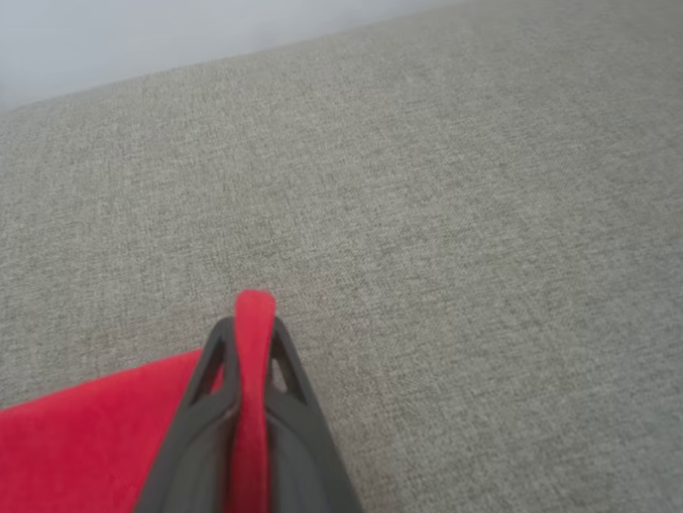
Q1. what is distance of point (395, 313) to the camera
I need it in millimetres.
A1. 133 mm

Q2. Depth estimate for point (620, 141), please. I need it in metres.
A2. 0.186 m

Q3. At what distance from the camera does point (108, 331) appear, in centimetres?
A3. 12.3 cm

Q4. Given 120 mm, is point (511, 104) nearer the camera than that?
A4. No

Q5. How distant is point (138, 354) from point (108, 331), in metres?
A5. 0.012 m

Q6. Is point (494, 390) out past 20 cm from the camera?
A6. No

